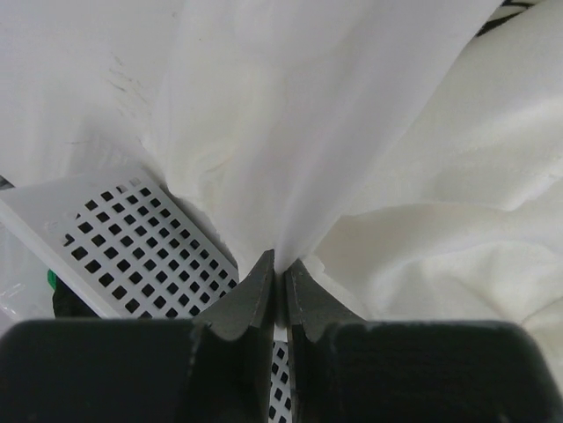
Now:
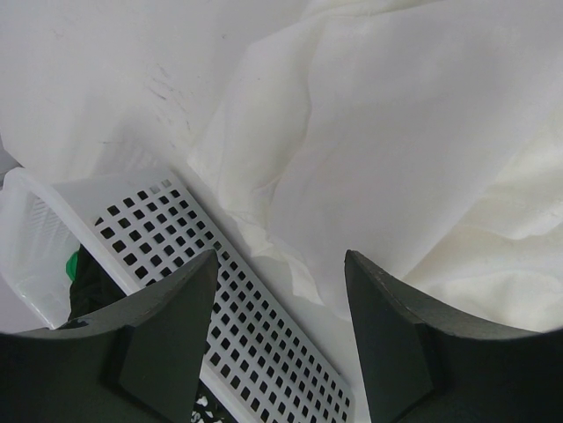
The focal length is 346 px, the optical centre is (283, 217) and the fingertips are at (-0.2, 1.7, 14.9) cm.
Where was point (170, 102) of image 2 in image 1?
[130, 94]
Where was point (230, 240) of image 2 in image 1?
[210, 237]
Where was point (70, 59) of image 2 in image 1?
[23, 54]
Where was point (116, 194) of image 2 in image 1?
[77, 197]
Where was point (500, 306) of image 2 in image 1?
[486, 282]
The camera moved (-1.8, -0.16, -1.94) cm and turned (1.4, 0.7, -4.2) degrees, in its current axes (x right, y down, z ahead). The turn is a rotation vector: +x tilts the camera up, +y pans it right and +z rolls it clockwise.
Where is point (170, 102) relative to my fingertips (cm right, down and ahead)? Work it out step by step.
Match in image 1: (130, 94)
Lens distortion: small
Without the rotation = (130, 94) rotated by (-1.4, -0.7, 4.2) degrees = (135, 92)
Parallax in x = 135 - 170 = -35 px
Pixels from centre = 135 - 283 = -148 px
Depth = (focal length · move right - pixels from centre · move ahead) / parallax = (346 · (-1.8) - (-148) · (-1.94)) / (-35) = (-622.8 - 287.12) / (-35) = -909.92 / (-35) = 26.0 cm
Right of the camera = (x - centre x) · depth / focal length = (170 - 283) · 26.0 / 346 = -8.5 cm
Down from the camera = (y - centre y) · depth / focal length = (102 - 217) · 26.0 / 346 = -8.6 cm
From the fingertips = (right, down, depth) - fingertips = (-8.5, -8.6, 26.0) - (-0.2, 1.7, 14.9) = (-8.3, -10.3, 11.1) cm
Between the fingers? no
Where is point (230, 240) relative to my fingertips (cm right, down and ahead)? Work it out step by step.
Match in image 1: (210, 237)
Lens distortion: small
Without the rotation = (210, 237) rotated by (-1.4, -0.7, 4.2) degrees = (204, 240)
Parallax in x = 204 - 230 = -26 px
Pixels from centre = 204 - 283 = -79 px
Depth = (focal length · move right - pixels from centre · move ahead) / parallax = (346 · (-1.8) - (-79) · (-1.94)) / (-26) = (-622.8 - 153.26) / (-26) = -776.06 / (-26) = 29.8 cm
Right of the camera = (x - centre x) · depth / focal length = (230 - 283) · 29.8 / 346 = -4.6 cm
Down from the camera = (y - centre y) · depth / focal length = (240 - 217) · 29.8 / 346 = 2.0 cm
From the fingertips = (right, down, depth) - fingertips = (-4.6, 2.0, 29.8) - (-0.2, 1.7, 14.9) = (-4.4, 0.3, 14.9) cm
Between the fingers? no
